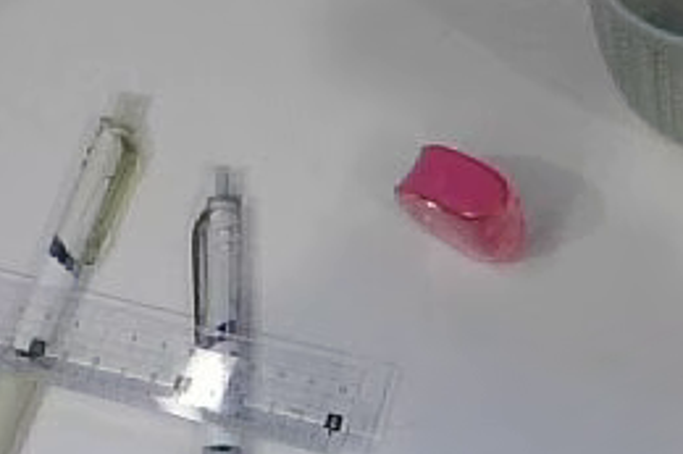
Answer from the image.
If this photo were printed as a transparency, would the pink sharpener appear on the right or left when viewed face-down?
left
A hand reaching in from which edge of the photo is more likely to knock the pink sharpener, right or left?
right
